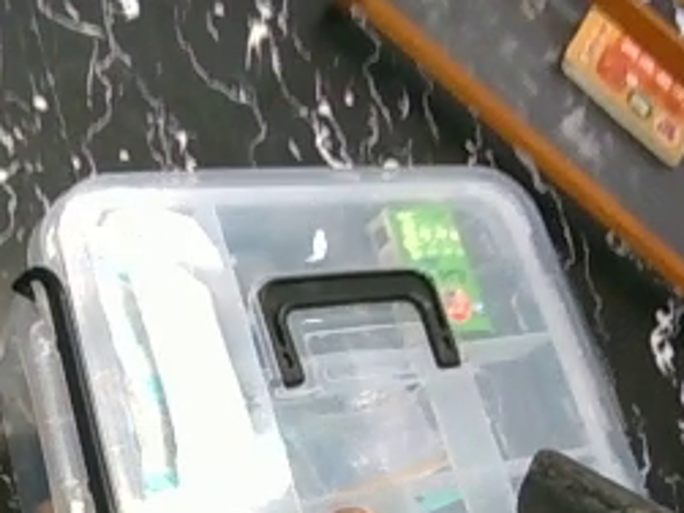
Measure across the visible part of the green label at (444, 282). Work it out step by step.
True span: about 5.5 cm
Endpoints: (414, 206), (465, 335)
Apparent span = sqrt((465 - 414)^2 + (335 - 206)^2) = 139 px
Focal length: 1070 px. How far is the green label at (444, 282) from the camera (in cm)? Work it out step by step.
Depth = focal length * true span / apparent span = 1070 * 5.5 / 139 = 42.3 cm
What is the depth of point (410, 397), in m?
0.385
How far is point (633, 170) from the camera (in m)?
0.693
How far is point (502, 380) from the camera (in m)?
0.406
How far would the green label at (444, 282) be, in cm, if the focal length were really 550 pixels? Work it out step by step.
Depth = focal length * true span / apparent span = 550 * 5.5 / 139 = 21.8 cm
